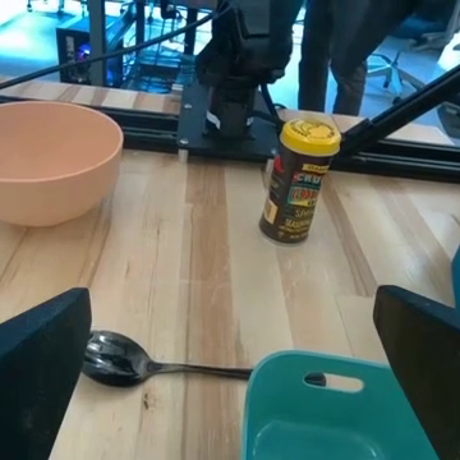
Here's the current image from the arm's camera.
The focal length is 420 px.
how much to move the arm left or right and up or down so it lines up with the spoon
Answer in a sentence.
To aim the arm at the spoon, jog it 2.4 inches left and 4.4 inches down.

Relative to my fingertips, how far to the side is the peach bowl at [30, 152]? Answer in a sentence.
To be in line with the peach bowl, the fingertips should slide 7.2 inches left.

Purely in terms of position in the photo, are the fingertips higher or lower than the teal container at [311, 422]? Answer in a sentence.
The fingertips are higher in the photo.

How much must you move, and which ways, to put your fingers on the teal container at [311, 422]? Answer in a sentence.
My fingers reach the teal container at [311, 422] once I move 2.2 inches right, 5.3 inches down and 3.8 inches forward.

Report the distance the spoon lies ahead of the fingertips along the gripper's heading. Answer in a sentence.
The remaining forward travel before the fingers are even with the spoon is 4.7 inches.

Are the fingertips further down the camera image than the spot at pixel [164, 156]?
Yes.

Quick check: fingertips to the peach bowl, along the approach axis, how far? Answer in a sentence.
Looking down the gripper's axis, the fingertips are behind the peach bowl by 12.5 inches.

